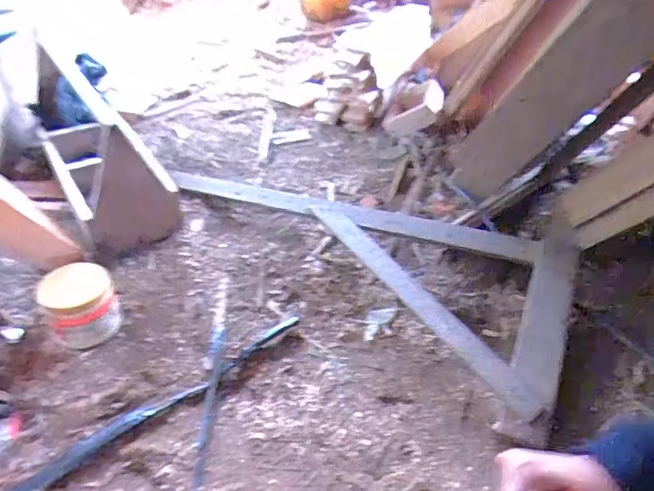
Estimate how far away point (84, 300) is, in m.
0.688
